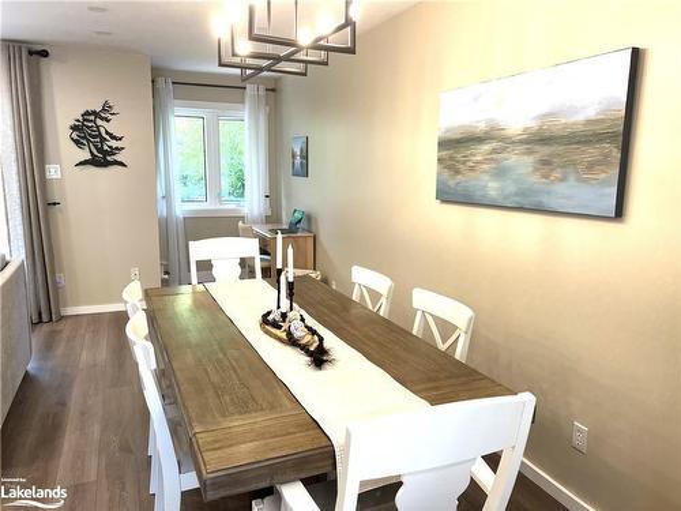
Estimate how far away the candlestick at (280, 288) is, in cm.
204.7
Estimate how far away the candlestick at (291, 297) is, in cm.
194.5
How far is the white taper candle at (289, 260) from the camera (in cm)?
193.3
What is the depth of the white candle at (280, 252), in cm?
202.0
